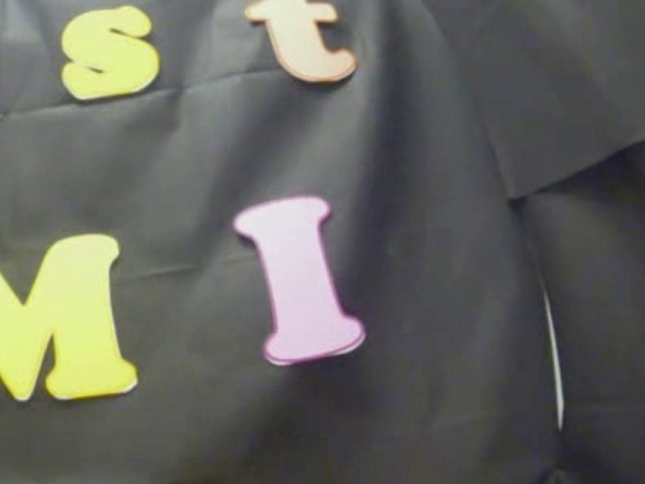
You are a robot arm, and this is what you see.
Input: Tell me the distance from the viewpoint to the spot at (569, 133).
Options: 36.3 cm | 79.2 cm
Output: 79.2 cm
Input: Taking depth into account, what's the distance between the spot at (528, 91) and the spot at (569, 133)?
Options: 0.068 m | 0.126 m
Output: 0.126 m
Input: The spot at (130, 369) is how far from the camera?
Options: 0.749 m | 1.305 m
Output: 0.749 m
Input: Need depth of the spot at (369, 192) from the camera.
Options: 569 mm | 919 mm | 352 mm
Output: 919 mm
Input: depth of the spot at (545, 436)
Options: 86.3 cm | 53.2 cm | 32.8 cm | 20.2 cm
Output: 86.3 cm
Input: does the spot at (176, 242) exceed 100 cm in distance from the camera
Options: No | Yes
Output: No
